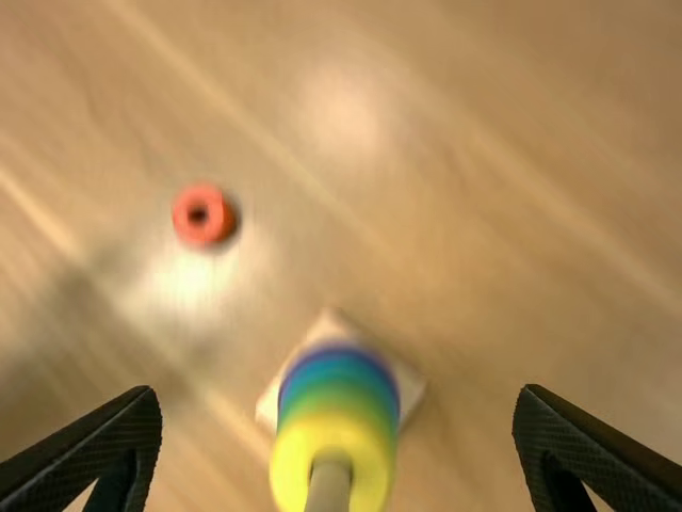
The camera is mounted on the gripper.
distant one of the peg near (329, 481), the point at (116, 474)	the peg near (329, 481)
distance from the point at (155, 19) to the peg near (329, 481)	14.1 inches
the point at (330, 115) depth	12.4 inches
the point at (167, 237) → the point at (116, 474) length	9.9 inches
real distance the point at (330, 115) to the point at (181, 137)	4.6 inches
the point at (333, 50) camera depth	12.6 inches
lens-to-point at (155, 19) distance	13.0 inches
